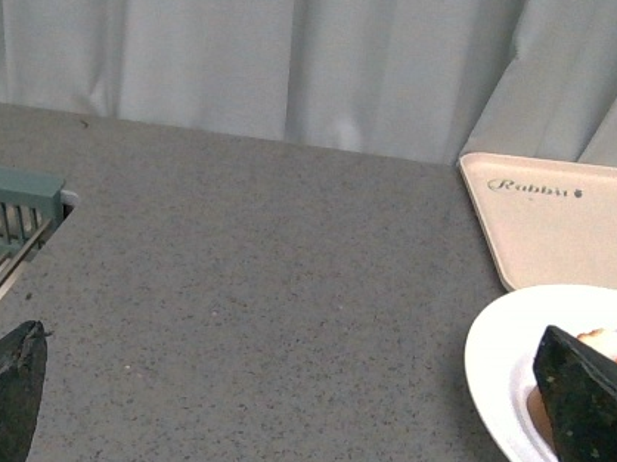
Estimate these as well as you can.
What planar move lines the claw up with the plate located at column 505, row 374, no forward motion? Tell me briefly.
The offset is 0.168 m right and 0.202 m down.
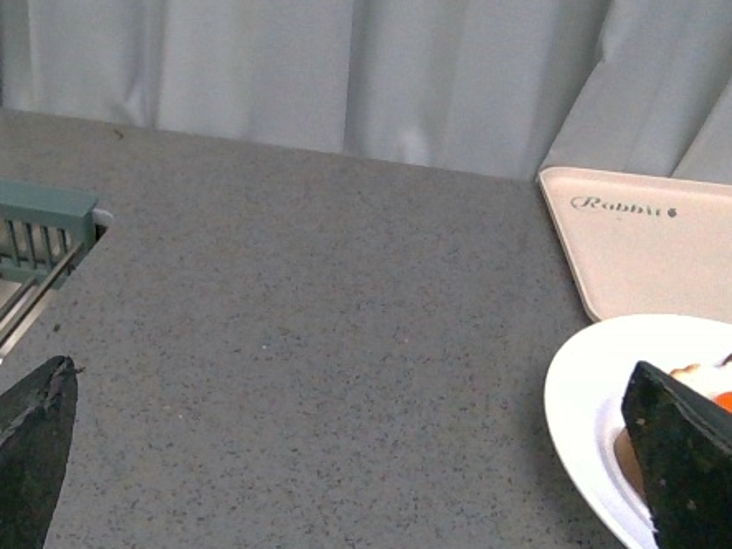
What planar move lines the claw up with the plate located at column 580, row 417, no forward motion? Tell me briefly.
The offset is 0.159 m right and 0.199 m down.
